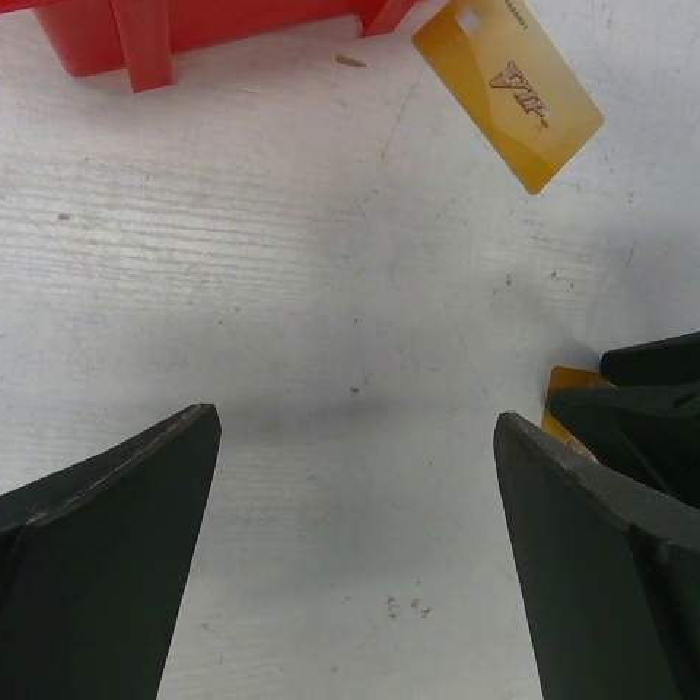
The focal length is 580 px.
To narrow the gripper's gap from the red plastic bin located at 95,35, is a move to the left or to the right needed? Left.
When the gold credit card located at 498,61 is the comparison point, does the red plastic bin located at 95,35 sit farther from the camera or closer to it? Closer.
The gripper won't move. Which way, right or left in this image, does the gold credit card have to travel to get in line with it? Left.
